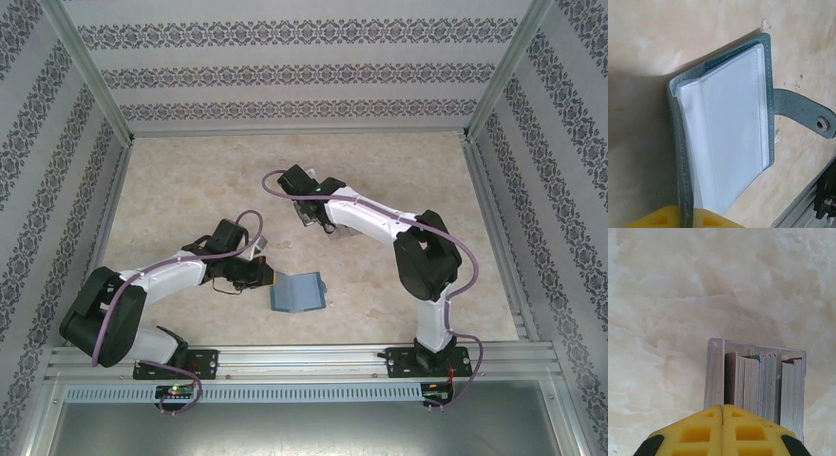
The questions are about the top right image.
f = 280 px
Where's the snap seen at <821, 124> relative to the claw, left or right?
right

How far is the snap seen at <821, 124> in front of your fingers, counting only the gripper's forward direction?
0.079 metres

